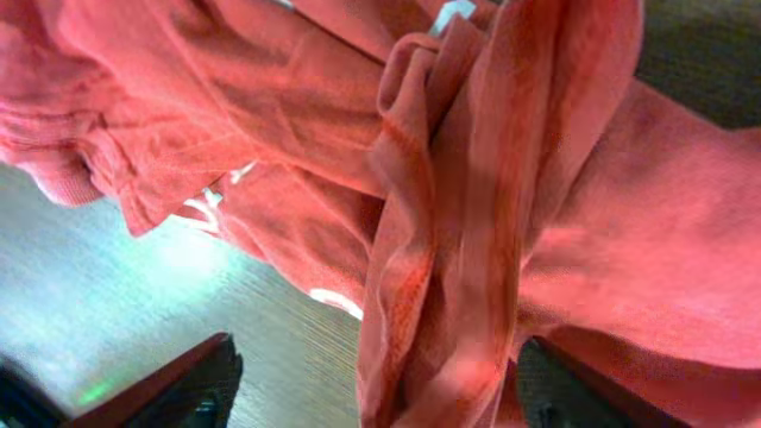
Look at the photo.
do i go right to grab the red cloth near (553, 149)? Answer: Yes.
What's the camera depth reading for the red cloth (centimetres)? Answer: 10.8 cm.
Say whether I should move up or down, in my camera's view, to point at the red cloth. Answer: Up.
